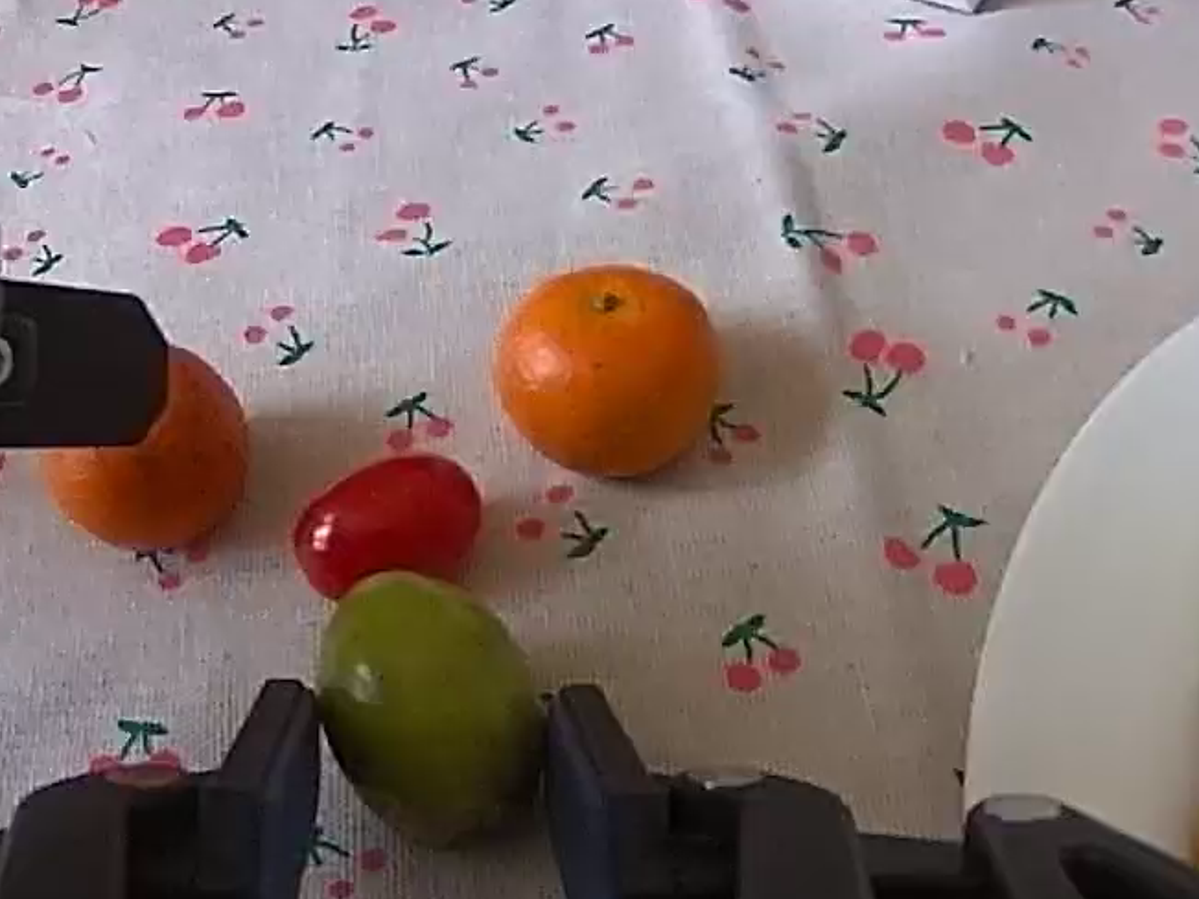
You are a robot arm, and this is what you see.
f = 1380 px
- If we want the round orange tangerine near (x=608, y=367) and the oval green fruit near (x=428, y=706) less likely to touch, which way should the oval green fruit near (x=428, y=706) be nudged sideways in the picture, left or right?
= left
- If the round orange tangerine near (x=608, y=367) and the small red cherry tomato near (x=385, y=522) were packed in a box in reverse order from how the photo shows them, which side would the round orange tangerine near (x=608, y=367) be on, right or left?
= left
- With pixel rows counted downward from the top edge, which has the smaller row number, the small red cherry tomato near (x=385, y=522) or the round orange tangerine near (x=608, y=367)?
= the round orange tangerine
